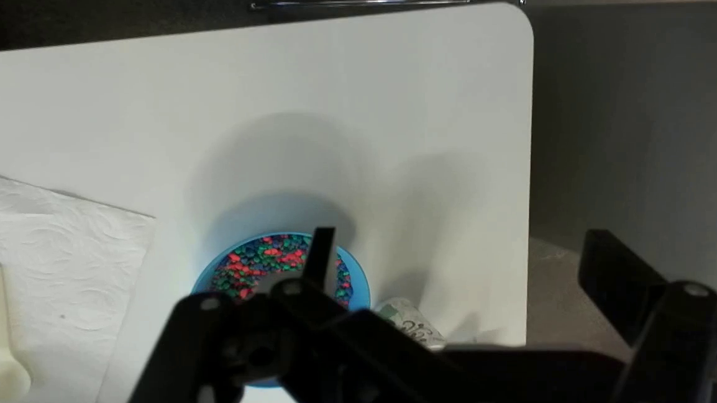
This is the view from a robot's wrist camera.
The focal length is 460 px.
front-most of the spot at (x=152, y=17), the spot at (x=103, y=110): The spot at (x=103, y=110)
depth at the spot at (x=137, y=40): 39.4cm
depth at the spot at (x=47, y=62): 38.5cm
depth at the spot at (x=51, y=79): 38.9cm
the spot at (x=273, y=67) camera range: 43.1cm
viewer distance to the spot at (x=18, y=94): 38.7cm
